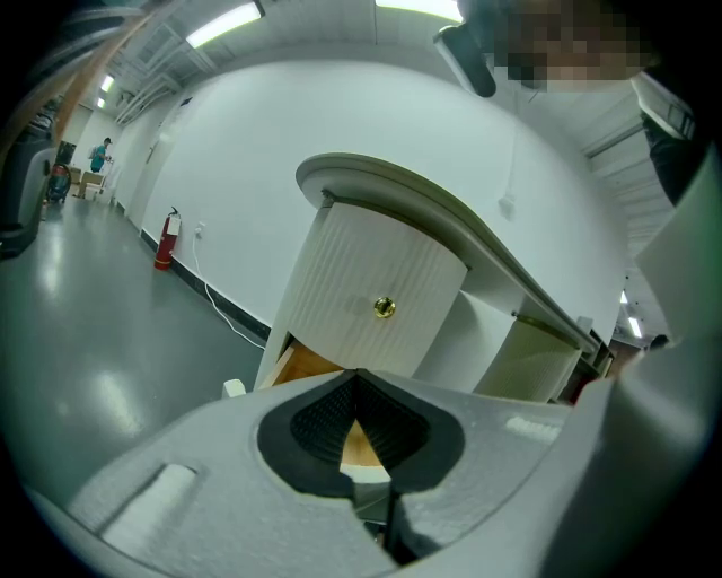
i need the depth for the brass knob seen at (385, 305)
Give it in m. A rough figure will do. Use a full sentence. Looking through the camera, the brass knob seen at (385, 305) is about 0.23 metres away.
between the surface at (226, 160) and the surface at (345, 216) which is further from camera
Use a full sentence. Seen from the camera, of the surface at (226, 160) and the surface at (345, 216) the further one is the surface at (226, 160).
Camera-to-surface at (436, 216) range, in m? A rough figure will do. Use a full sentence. The surface at (436, 216) is at a depth of 0.20 metres.
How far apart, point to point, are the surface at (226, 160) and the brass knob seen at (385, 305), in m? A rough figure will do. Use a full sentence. The distance of the surface at (226, 160) from the brass knob seen at (385, 305) is about 1.53 metres.
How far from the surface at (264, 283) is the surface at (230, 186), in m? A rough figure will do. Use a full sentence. The direct distance between the surface at (230, 186) and the surface at (264, 283) works out to 0.74 metres.
